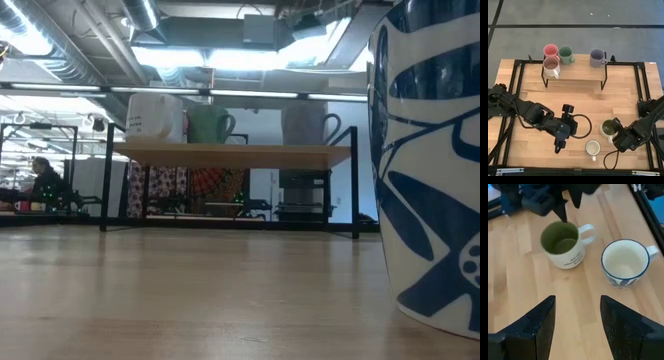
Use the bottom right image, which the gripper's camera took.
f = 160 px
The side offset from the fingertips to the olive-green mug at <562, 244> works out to 0.5 inches to the left.
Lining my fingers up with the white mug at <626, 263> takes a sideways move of 5.8 inches to the right.
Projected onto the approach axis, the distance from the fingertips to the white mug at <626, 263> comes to 11.1 inches.
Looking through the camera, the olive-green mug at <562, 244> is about 18.0 inches away.
